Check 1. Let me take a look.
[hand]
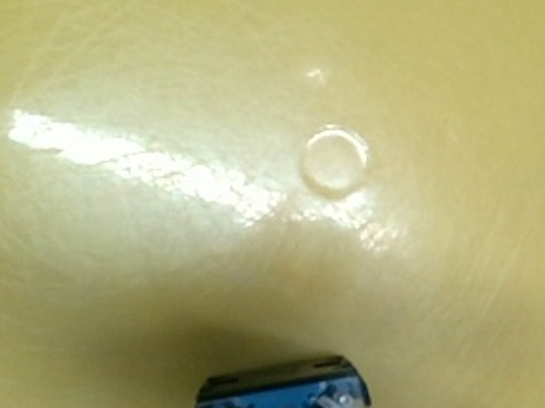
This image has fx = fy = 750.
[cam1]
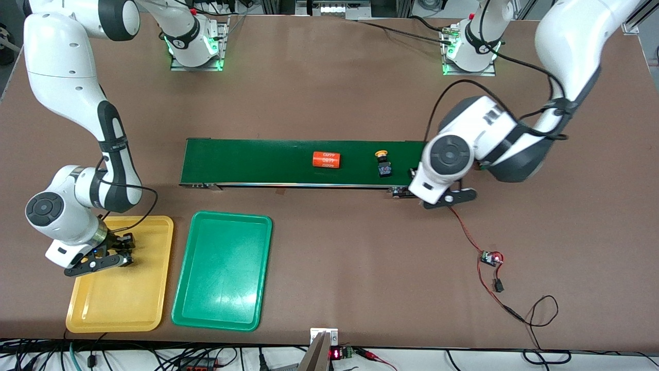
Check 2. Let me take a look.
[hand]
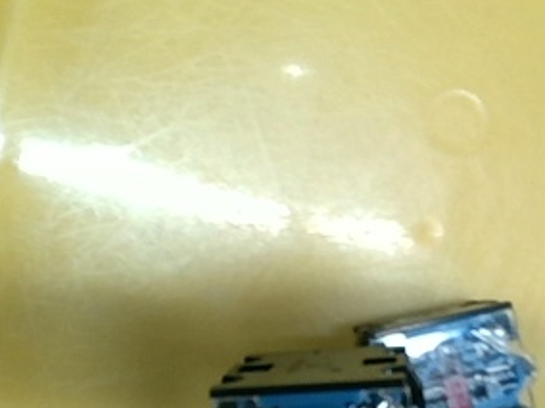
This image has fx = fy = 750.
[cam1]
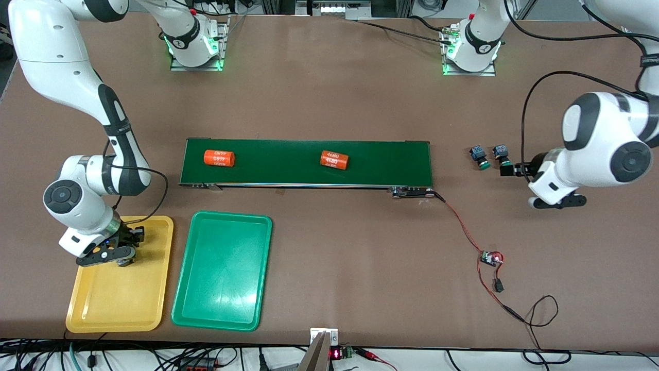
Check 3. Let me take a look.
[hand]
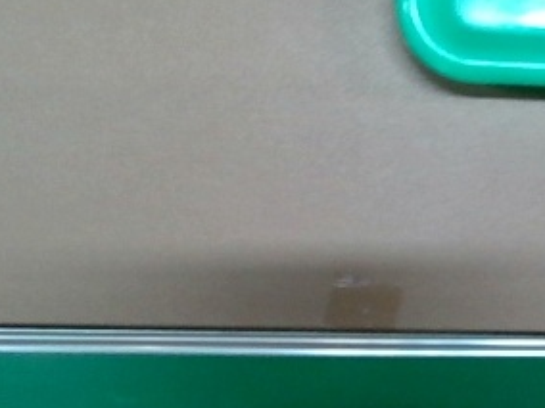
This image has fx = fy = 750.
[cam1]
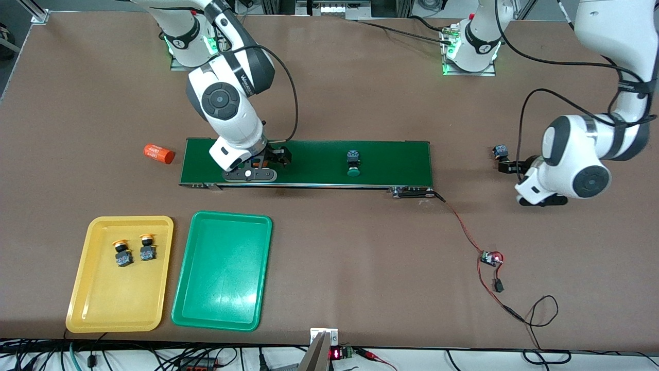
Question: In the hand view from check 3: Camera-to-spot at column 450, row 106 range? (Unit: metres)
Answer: 0.293

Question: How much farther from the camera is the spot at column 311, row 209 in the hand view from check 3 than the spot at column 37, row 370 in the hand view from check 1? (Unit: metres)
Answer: 0.136

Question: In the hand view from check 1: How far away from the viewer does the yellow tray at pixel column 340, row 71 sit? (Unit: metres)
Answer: 0.178

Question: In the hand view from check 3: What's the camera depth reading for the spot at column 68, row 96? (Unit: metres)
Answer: 0.324

